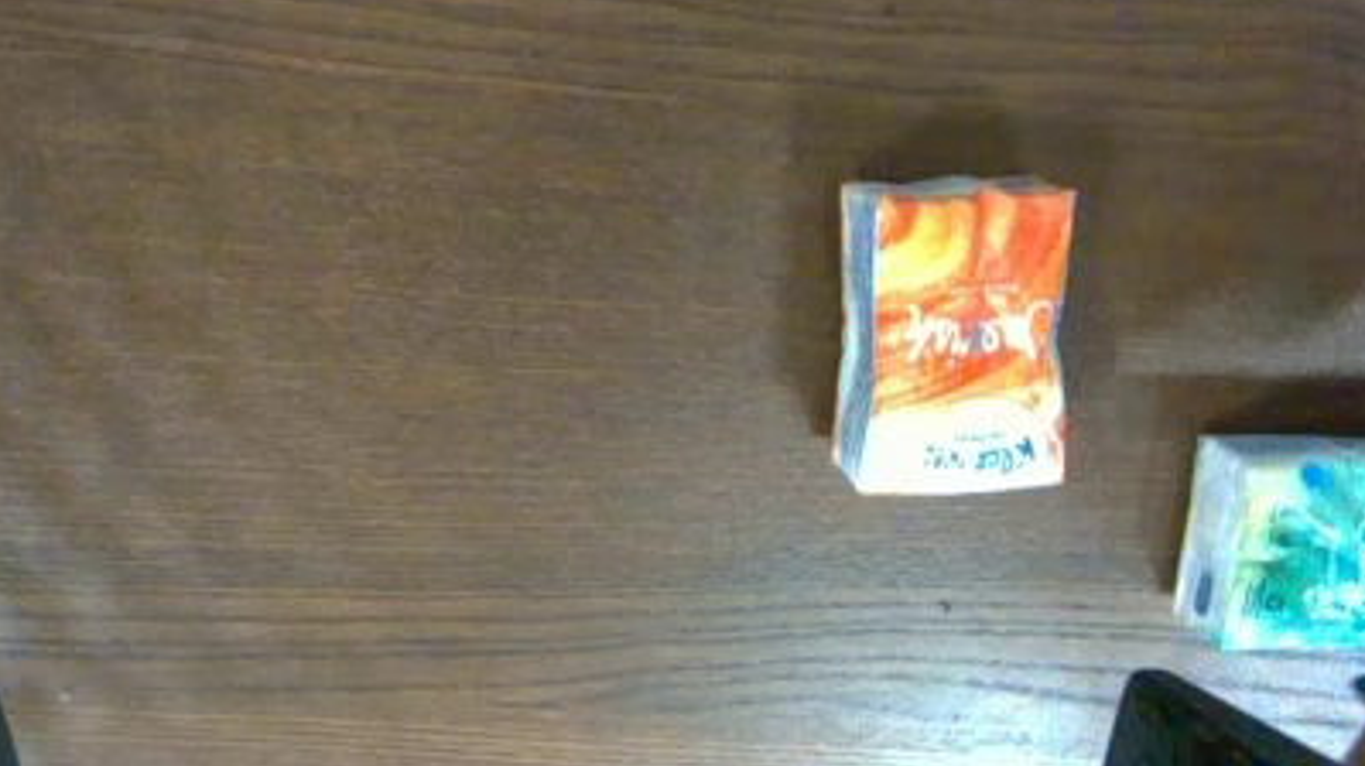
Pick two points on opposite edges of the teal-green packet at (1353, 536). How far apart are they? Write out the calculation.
True size ≈ 5.3 cm
Edge pixels: (1353, 442), (1353, 648)
Size in pixels = 648 − 442 = 206 px
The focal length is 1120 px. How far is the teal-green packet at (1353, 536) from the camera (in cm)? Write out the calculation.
Distance from the camera = focal length × true size / size in pixels = 1120 × 5.3 / 206 = 28.8 cm
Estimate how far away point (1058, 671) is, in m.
0.318
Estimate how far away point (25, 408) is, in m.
0.291
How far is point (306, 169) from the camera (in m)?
0.281
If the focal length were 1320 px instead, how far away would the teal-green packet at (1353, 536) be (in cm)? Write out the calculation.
Distance from the camera = focal length × true size / size in pixels = 1320 × 5.3 / 206 = 34.0 cm
